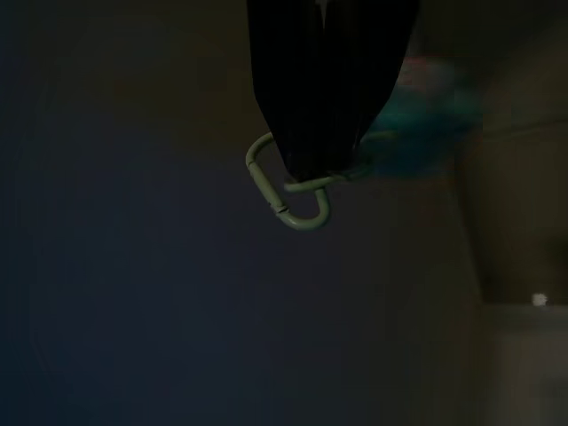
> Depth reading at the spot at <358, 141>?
3.1 in
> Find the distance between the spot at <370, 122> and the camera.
3.0 in
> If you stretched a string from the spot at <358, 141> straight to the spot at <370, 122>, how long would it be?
0.2 in
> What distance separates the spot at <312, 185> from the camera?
3.6 in
